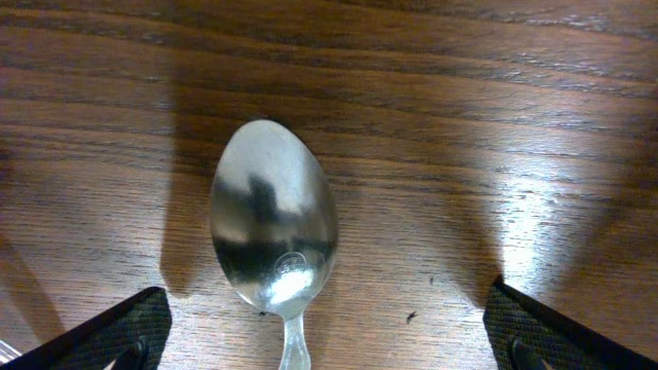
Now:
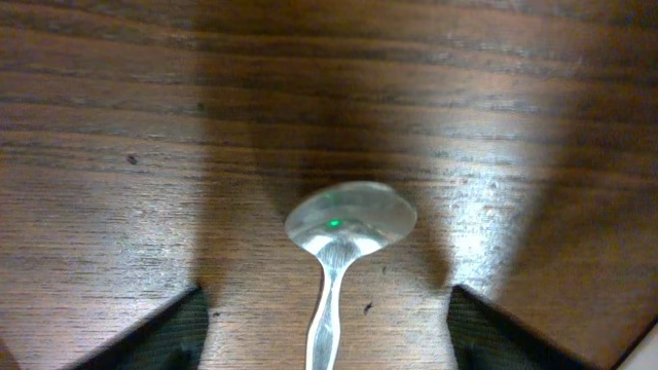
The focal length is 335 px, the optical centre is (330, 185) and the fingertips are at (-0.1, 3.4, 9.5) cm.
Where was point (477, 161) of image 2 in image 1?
[538, 178]
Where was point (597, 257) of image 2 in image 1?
[657, 281]
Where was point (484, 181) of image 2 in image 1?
[543, 198]
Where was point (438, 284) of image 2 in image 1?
[484, 297]
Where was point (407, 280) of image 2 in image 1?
[453, 291]
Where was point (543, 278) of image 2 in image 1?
[596, 298]
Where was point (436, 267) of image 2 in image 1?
[484, 280]
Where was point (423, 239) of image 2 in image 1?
[474, 252]
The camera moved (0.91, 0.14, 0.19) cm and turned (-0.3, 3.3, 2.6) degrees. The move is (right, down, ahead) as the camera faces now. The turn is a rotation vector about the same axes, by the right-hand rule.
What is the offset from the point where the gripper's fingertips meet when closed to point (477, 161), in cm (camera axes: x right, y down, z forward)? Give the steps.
Same point in image 1: (538, 178)
Lens distortion: small
Corrected for the turn = (538, 178) rotated by (0.3, -3.3, -2.6) degrees = (512, 168)
Parallax in x = 512 - 477 = 35 px
Pixels from centre = 512 - 330 = 182 px
Depth = (focal length · move right - pixels from centre · move ahead) / parallax = (335 · 0.91 - 182 · 0.19) / 35 = (304.85 - 34.58) / 35 = 270.27 / 35 = 7.7 cm
Right of the camera = (x - centre x) · depth / focal length = (477 - 330) · 7.7 / 335 = 3.4 cm
Down from the camera = (y - centre y) · depth / focal length = (161 - 185) · 7.7 / 335 = -0.6 cm
From the fingertips = (right, down, depth) - fingertips = (3.4, -0.6, 7.7) - (-0.1, 3.4, 9.5) = (3.5, -4.0, -1.8) cm
Between the fingers? no
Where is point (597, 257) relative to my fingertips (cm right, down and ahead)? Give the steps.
Same point in image 1: (657, 281)
Lens distortion: small
Corrected for the turn = (657, 281) rotated by (0.3, -3.3, -2.6) degrees = (625, 260)
Parallax in x = 625 - 597 = 28 px
Pixels from centre = 625 - 330 = 295 px
Depth = (focal length · move right - pixels from centre · move ahead) / parallax = (335 · 0.91 - 295 · 0.19) / 28 = (304.85 - 56.05) / 28 = 248.8 / 28 = 8.9 cm
Right of the camera = (x - centre x) · depth / focal length = (597 - 330) · 8.9 / 335 = 7.1 cm
Down from the camera = (y - centre y) · depth / focal length = (257 - 185) · 8.9 / 335 = 1.9 cm
From the fingertips = (right, down, depth) - fingertips = (7.1, 1.9, 8.9) - (-0.1, 3.4, 9.5) = (7.2, -1.5, -0.6) cm
Between the fingers? no
